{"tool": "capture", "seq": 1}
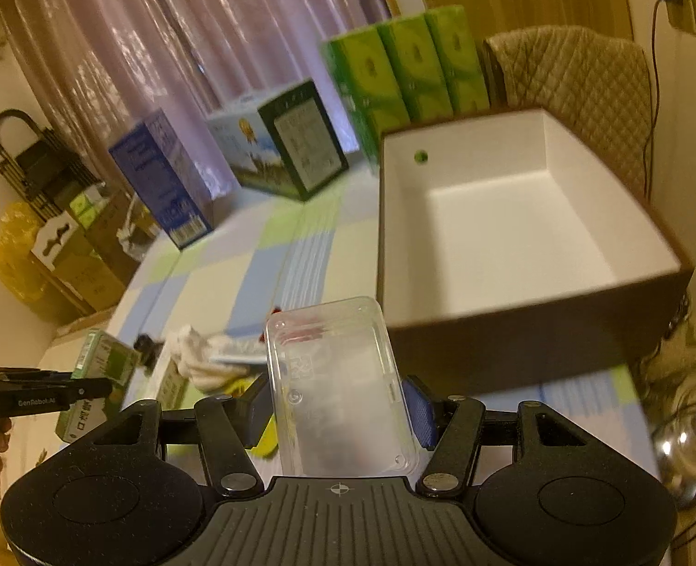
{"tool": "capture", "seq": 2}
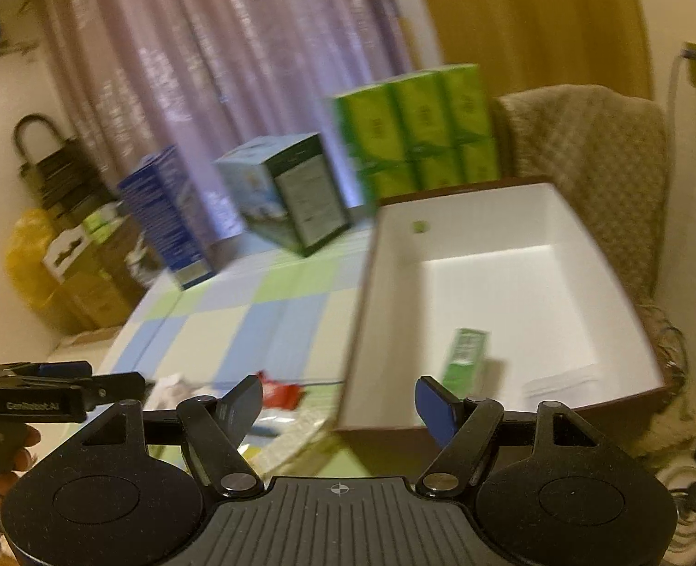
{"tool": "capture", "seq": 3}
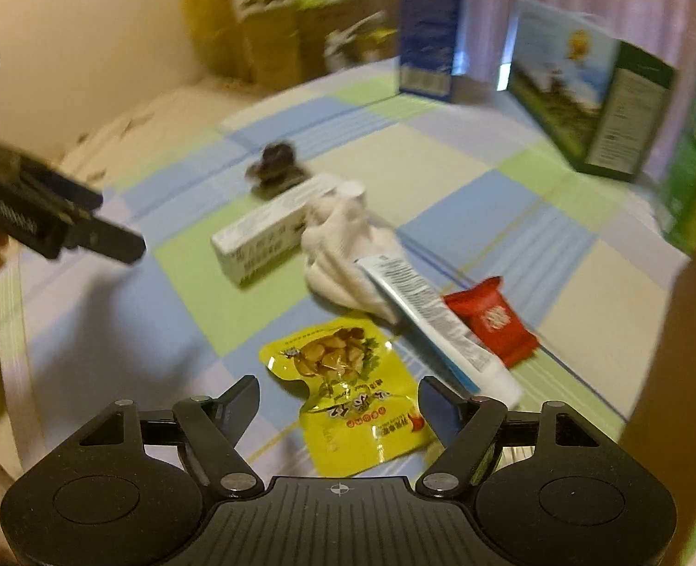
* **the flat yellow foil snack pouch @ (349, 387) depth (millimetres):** 200
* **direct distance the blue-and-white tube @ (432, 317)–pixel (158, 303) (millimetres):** 216
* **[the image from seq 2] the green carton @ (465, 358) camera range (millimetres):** 303
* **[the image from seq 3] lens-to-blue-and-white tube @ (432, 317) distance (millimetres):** 215
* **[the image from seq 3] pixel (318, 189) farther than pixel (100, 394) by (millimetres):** 80
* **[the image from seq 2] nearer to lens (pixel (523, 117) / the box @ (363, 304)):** box @ (363, 304)
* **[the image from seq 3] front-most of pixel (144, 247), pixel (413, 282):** pixel (144, 247)
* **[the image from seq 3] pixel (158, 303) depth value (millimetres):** 257
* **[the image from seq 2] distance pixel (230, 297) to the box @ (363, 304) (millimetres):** 385
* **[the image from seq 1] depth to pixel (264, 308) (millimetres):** 468
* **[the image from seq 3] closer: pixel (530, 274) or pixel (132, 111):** pixel (530, 274)
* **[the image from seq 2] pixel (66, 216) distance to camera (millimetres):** 1422
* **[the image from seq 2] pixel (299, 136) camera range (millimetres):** 595
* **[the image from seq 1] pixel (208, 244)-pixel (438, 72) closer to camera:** pixel (438, 72)
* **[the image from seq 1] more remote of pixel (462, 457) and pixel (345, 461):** pixel (345, 461)
